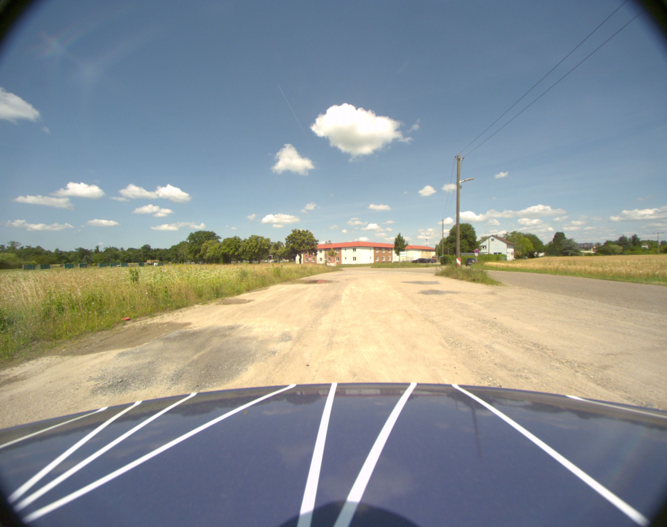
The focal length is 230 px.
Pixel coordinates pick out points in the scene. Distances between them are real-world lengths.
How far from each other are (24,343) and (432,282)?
15.4 meters

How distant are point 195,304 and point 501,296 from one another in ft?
38.1

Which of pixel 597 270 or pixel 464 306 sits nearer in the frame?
pixel 464 306

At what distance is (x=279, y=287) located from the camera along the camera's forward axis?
14692mm

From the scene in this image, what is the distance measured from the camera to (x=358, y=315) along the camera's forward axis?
6.87 meters

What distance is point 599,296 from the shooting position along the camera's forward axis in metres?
8.03

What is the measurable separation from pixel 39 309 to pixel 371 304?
27.6ft

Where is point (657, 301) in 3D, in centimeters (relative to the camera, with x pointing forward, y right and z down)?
(696, 959, 105)

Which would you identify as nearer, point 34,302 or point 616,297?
point 34,302

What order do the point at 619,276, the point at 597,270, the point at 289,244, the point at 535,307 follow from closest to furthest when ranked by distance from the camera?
the point at 535,307 → the point at 619,276 → the point at 597,270 → the point at 289,244

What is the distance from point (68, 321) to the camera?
213 inches

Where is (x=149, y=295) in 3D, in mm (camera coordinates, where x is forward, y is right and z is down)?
(7486, -5913, 948)

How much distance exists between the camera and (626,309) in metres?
6.29

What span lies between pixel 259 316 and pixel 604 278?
63.2 feet

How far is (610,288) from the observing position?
9551 millimetres

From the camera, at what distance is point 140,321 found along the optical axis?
6493 mm

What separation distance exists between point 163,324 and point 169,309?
1584 mm

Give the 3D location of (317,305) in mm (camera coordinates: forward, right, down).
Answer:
(8546, -640, 1435)

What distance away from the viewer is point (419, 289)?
37.7 feet

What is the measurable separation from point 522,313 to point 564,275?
41.7ft

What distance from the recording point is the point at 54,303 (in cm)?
599

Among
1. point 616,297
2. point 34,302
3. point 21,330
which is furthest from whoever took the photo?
point 616,297

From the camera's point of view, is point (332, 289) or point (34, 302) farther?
point (332, 289)
